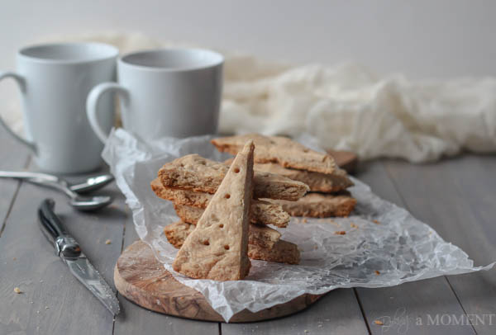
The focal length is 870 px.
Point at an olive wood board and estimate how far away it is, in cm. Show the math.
Pixel: (178, 295)
Edges: (114, 274), (306, 307)
Apparent size = √((306 − 114)² + (307 − 274)²) = 195 px
Actual size ≈ 13.0 cm
Depth = focal length × actual size ÷ apparent size = 870 × 13.0 ÷ 195 = 58.0 cm
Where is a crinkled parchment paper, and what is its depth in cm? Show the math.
Pixel: (314, 238)
Edges: (122, 191), (489, 267)
Apparent size = √((489 − 122)² + (267 − 191)²) = 375 px
Actual size ≈ 28.1 cm
Depth = focal length × actual size ÷ apparent size = 870 × 28.1 ÷ 375 = 65.2 cm
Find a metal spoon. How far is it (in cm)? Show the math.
Pixel: (93, 183)
Edges: (72, 190), (113, 177)
Apparent size = √((113 − 72)² + (190 − 177)²) = 43 px
Actual size ≈ 3.8 cm
Depth = focal length × actual size ÷ apparent size = 870 × 3.8 ÷ 43 = 76.9 cm
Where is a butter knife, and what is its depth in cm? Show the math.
Pixel: (74, 257)
Edges: (40, 205), (116, 313)
Apparent size = √((116 − 40)² + (313 − 205)²) = 132 px
Actual size ≈ 9.7 cm
Depth = focal length × actual size ÷ apparent size = 870 × 9.7 ÷ 132 = 63.9 cm
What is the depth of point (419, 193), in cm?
78.8
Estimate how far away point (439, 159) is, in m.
0.888
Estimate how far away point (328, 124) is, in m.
0.896
